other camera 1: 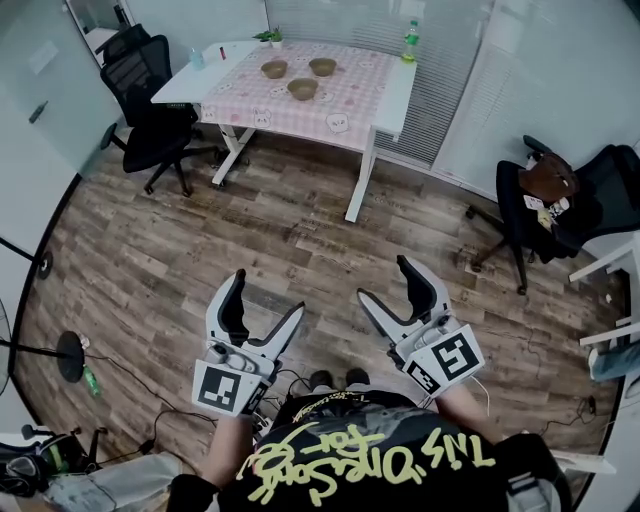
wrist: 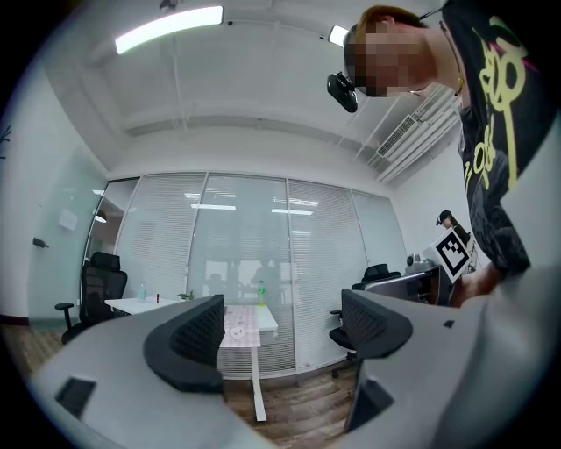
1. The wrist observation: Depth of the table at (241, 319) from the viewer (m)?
0.7m.
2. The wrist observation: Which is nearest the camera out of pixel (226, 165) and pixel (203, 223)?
Pixel (203, 223).
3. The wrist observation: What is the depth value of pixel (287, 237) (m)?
1.5m.
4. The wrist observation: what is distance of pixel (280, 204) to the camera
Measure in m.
1.7m.
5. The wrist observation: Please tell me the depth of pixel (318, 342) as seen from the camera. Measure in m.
1.1m.
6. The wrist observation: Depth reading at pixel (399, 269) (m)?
1.7m.
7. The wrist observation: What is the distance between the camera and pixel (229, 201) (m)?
1.5m.
